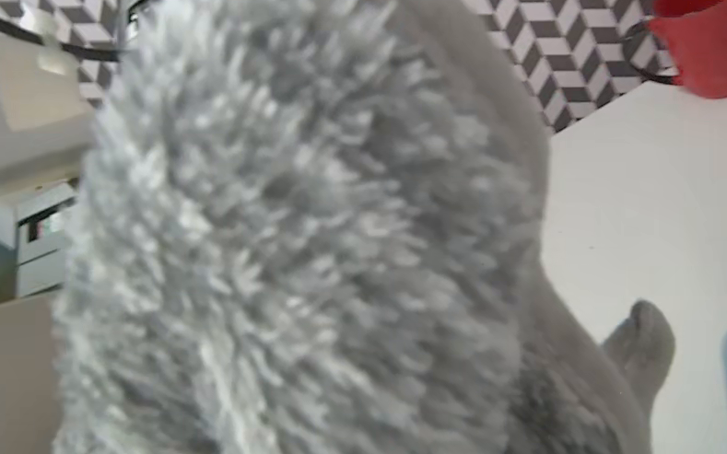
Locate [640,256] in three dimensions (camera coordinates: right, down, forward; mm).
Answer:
(209, 20, 488)

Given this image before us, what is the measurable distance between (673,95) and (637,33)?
75 millimetres

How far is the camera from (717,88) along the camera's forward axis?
54.6 cm

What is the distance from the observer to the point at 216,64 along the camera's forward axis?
0.199 feet

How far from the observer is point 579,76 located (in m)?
0.650

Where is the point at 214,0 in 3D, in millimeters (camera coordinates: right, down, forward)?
(-15, -21, 61)

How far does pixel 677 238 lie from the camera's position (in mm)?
480

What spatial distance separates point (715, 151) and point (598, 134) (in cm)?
11.4

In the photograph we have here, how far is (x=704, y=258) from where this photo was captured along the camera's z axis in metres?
0.454

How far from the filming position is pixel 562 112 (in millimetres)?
675

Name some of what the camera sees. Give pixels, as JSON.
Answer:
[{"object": "grey fluffy cloth", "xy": [297, 270]}]

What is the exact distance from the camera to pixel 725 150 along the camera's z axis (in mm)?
508

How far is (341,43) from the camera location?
59 mm
